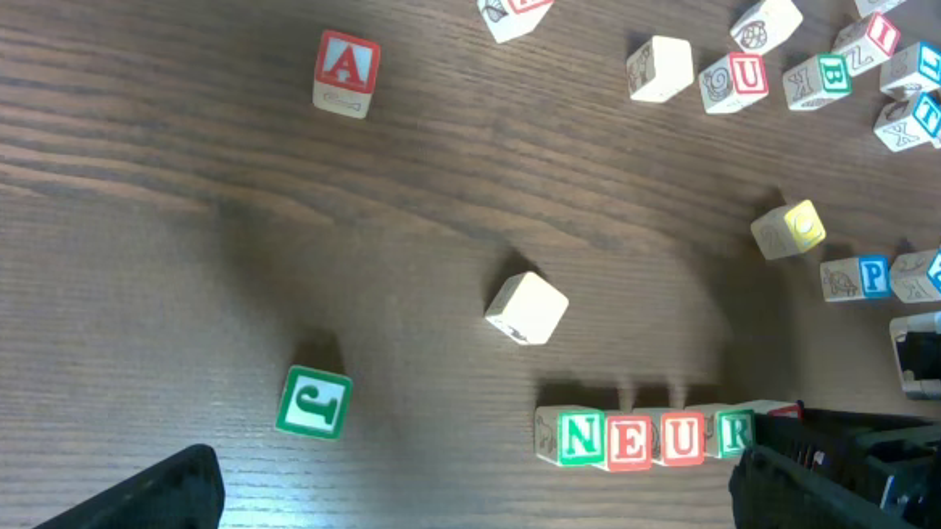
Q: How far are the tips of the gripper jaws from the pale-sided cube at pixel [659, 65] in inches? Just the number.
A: 12.7
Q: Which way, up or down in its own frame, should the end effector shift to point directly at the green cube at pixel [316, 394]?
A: down
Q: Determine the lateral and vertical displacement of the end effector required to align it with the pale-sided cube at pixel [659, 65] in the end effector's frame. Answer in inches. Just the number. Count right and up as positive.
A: (4.7, 2.2)
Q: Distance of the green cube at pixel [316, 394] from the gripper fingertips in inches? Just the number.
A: 6.7
